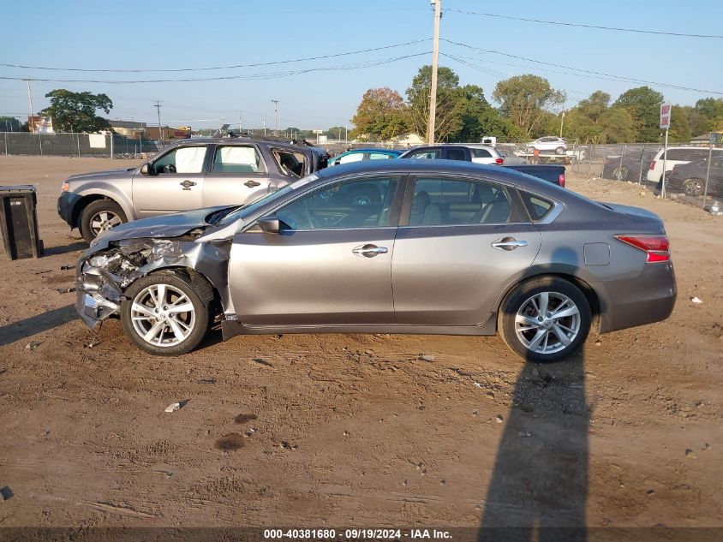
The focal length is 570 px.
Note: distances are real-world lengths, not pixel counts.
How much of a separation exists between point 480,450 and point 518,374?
1228 millimetres

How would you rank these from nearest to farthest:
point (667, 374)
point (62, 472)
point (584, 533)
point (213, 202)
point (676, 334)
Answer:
point (584, 533)
point (62, 472)
point (667, 374)
point (676, 334)
point (213, 202)

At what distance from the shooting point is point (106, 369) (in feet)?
15.4

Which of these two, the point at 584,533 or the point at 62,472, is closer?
the point at 584,533

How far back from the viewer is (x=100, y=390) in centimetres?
434

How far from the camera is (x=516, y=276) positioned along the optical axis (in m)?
4.55

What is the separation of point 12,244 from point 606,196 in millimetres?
18501

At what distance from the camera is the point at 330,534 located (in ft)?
9.23

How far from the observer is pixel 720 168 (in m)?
18.3

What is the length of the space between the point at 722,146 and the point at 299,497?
32.7m

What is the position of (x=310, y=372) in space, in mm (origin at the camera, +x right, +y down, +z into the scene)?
(-413, 819, 4641)

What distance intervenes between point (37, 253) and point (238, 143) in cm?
346

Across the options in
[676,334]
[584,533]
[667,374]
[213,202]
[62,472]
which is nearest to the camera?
[584,533]

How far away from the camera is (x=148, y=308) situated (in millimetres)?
4787

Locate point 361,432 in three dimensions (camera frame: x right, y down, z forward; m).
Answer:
(0.00, 1.06, 3.75)

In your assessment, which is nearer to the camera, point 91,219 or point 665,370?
point 665,370

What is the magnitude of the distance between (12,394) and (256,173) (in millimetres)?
5384

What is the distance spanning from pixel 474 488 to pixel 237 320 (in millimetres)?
2389

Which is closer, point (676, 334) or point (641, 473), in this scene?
point (641, 473)

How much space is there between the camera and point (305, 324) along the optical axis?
468 cm

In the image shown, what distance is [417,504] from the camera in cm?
303

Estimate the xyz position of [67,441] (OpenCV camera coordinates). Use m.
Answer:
(-1.87, 1.08, 3.64)

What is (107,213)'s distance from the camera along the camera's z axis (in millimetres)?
9206
